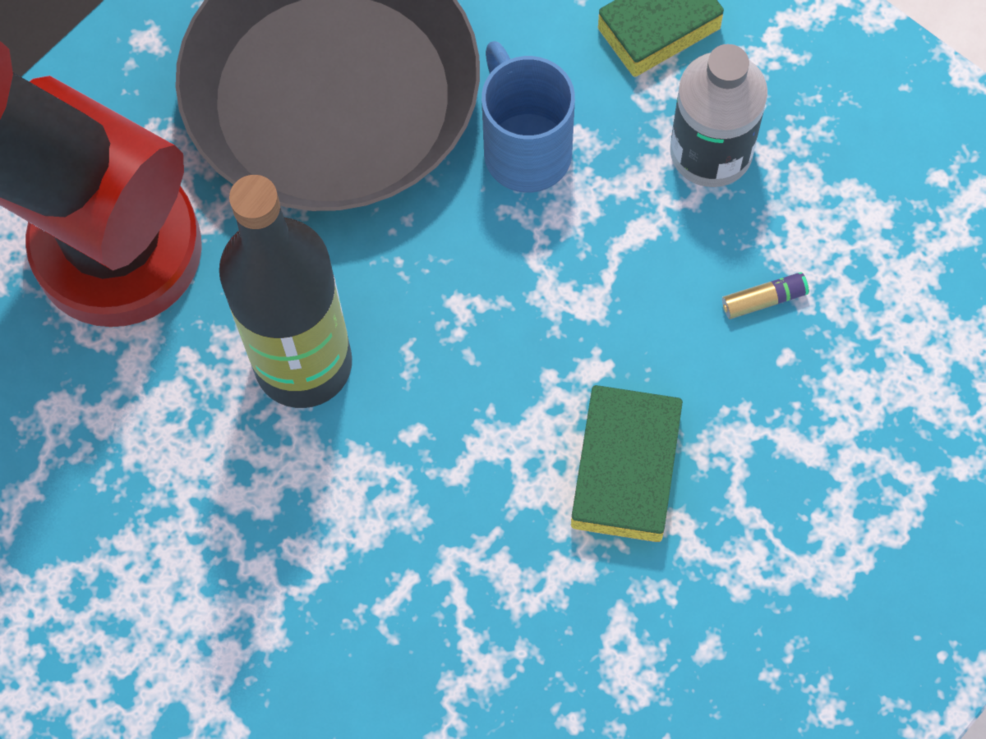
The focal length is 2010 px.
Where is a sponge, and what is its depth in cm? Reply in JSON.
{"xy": [626, 463], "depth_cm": 148.0}
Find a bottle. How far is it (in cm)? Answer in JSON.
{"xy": [717, 117], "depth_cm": 148.9}
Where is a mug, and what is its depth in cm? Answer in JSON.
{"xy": [527, 111], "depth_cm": 160.3}
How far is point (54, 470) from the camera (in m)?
1.52
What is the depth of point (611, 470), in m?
1.48
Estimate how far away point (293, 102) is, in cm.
161.5
